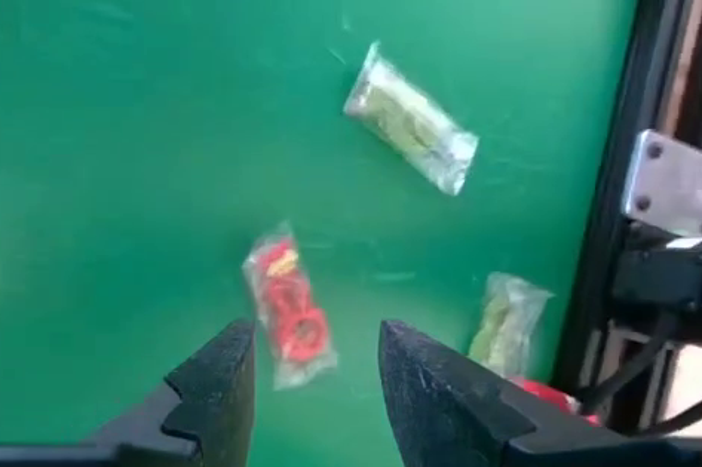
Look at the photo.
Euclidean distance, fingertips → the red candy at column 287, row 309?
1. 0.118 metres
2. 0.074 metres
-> 1
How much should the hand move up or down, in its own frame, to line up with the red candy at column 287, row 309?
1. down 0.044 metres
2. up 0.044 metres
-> 1
